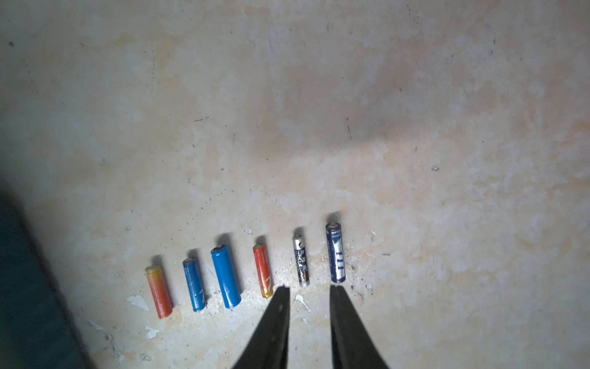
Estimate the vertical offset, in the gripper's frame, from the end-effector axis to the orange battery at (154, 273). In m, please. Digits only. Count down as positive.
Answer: 0.053
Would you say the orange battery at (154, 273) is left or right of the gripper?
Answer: left
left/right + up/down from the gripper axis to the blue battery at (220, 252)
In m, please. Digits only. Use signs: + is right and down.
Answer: (-0.068, 0.038)
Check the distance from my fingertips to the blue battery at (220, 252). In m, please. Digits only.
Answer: 0.101
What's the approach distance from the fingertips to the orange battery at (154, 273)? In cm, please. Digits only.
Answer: 5.8
